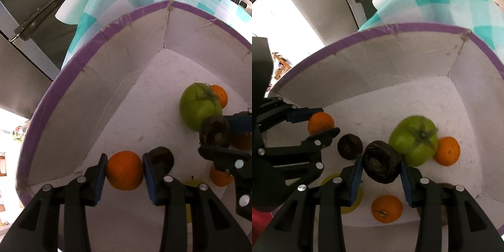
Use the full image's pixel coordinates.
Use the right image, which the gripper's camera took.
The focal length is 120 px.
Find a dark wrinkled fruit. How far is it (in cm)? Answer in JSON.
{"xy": [381, 161], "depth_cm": 10.9}
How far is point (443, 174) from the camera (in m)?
0.16
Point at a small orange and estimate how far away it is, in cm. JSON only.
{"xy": [447, 151], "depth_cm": 14.2}
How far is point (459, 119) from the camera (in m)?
0.18
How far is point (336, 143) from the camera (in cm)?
20.7
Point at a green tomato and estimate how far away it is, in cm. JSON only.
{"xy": [413, 140], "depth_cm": 13.2}
